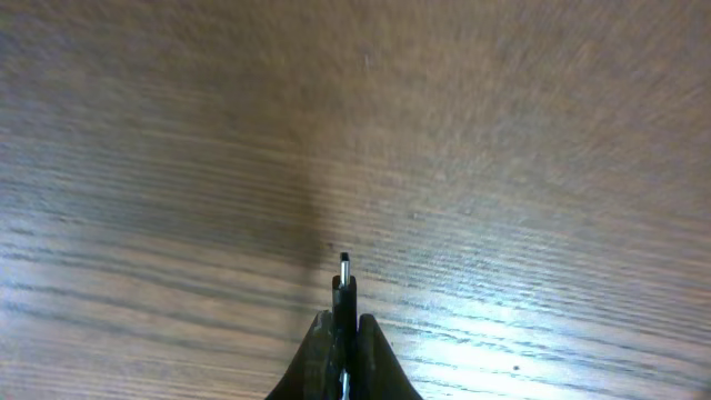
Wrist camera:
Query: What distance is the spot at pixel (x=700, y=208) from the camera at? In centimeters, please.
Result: 12.1
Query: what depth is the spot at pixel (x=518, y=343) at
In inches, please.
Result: 5.1
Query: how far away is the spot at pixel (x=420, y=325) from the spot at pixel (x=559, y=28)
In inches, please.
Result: 4.1
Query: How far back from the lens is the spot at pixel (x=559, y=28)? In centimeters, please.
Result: 10.5
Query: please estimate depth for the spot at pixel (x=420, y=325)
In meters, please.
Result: 0.126
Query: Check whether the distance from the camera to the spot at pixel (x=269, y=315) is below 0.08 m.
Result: nope
